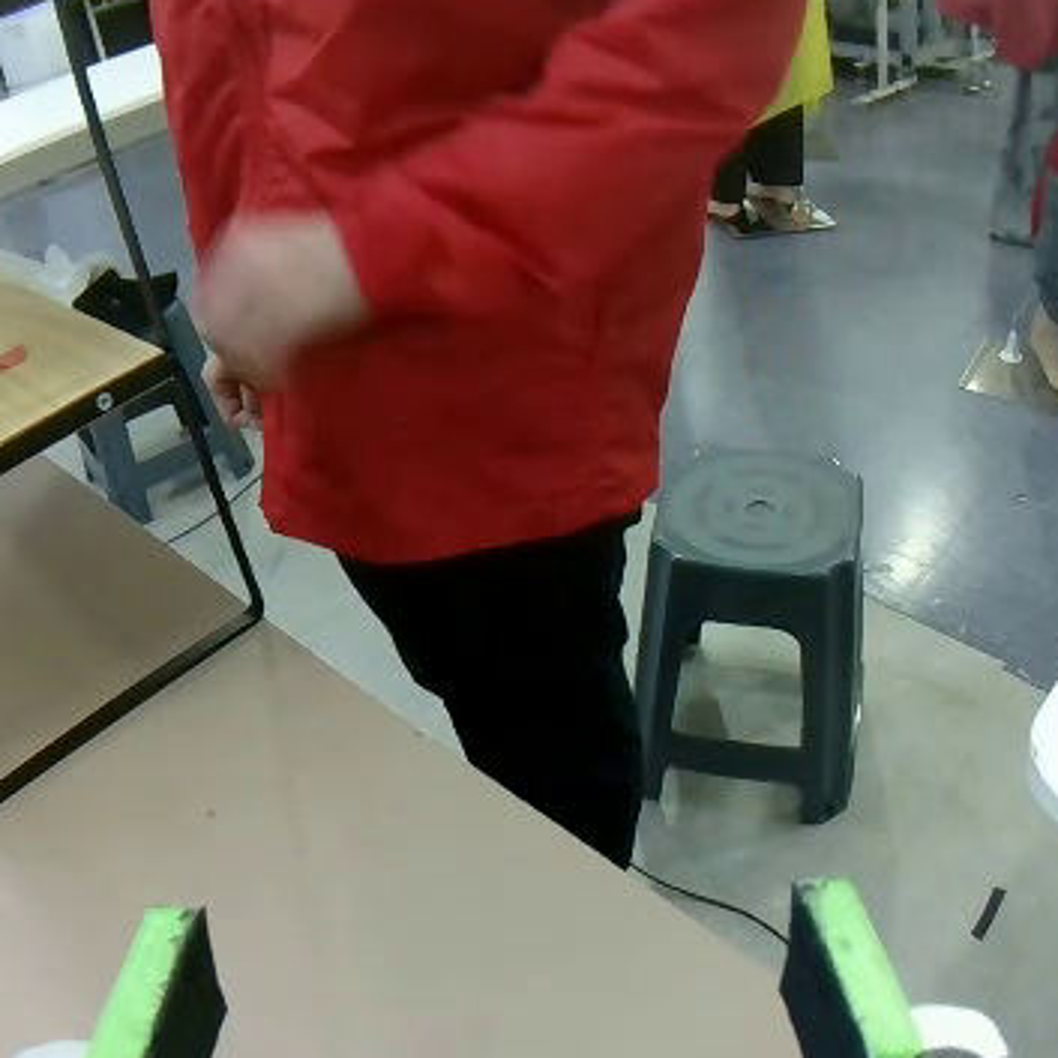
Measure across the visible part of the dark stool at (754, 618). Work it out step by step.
True size: about 43.2 cm
Opposite edges: (739, 776), (770, 454)
Size in the image = sqrt((770 - 739)^2 + (776 - 454)^2) = 323 px
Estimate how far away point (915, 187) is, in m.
3.18
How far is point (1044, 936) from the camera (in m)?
1.18
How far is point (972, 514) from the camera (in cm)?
189.7
